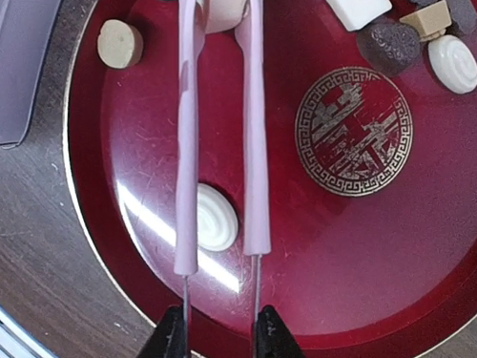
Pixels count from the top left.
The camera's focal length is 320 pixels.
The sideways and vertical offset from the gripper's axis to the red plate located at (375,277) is 9.5 cm to the right and 5.5 cm down.
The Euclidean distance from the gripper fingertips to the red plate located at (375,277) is 12.6 cm.
